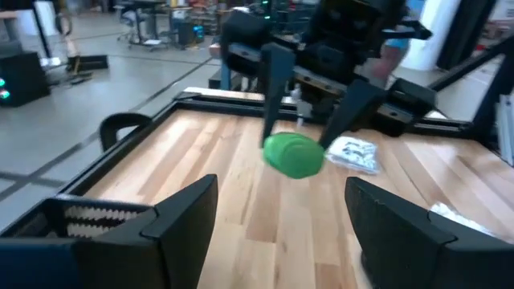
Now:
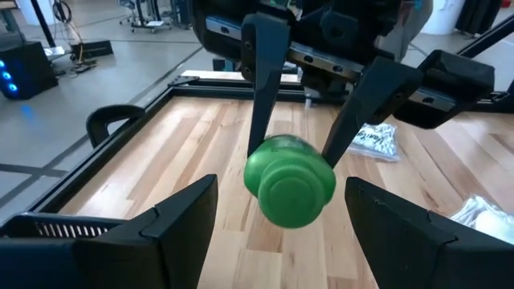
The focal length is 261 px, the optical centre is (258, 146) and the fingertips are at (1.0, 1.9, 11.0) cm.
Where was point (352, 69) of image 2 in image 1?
[339, 88]
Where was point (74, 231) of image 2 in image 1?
[98, 214]
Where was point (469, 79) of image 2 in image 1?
[420, 100]
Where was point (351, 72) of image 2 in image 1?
[337, 90]
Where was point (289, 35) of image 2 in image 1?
[295, 60]
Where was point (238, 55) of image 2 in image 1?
[254, 73]
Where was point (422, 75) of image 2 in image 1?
[386, 94]
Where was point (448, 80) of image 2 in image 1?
[407, 100]
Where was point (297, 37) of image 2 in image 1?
[299, 62]
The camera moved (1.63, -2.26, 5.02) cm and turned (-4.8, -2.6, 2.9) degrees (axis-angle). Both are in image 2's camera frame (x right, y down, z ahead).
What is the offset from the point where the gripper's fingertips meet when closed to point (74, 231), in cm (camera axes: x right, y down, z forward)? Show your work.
Match in image 1: (98, 214)
Lens distortion: small
Corrected for the turn = (98, 214) rotated by (4.8, 2.6, -2.9) degrees = (120, 197)
Parallax in x = 120 - 74 = 46 px
Pixels from centre = 120 - 258 = -138 px
Depth = (focal length × move right - pixels from centre × move ahead) / parallax = (261 × 1.63 - (-138) × 5.02) / 46 = (425.43 - (-692.76)) / 46 = 1118.19 / 46 = 24.3 cm
Right of the camera ≈ -17.4 cm
Down from the camera ≈ 8.0 cm
Offset = (right, down, depth) - fingertips = (-17.4, 8.0, 24.3) - (1.0, 1.9, 11.0) = (-18.4, 6.1, 13.3) cm
Would the fingertips close on that exact spot? no
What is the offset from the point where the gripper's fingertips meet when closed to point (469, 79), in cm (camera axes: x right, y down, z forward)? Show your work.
Match in image 1: (420, 100)
Lens distortion: small
Corrected for the turn = (420, 100) rotated by (4.8, 2.6, -2.9) degrees = (437, 66)
Parallax in x = 437 - 469 = -32 px
Pixels from centre = 437 - 258 = 179 px
Depth = (focal length × move right - pixels from centre × move ahead) / parallax = (261 × 1.63 - 179 × 5.02) / (-32) = (425.43 - 898.58) / (-32) = -473.15 / (-32) = 14.8 cm
Right of the camera ≈ 12.1 cm
Down from the camera ≈ -3.9 cm
Offset = (right, down, depth) - fingertips = (12.1, -3.9, 14.8) - (1.0, 1.9, 11.0) = (11.1, -5.8, 3.8) cm
Would the fingertips close on that exact spot? no
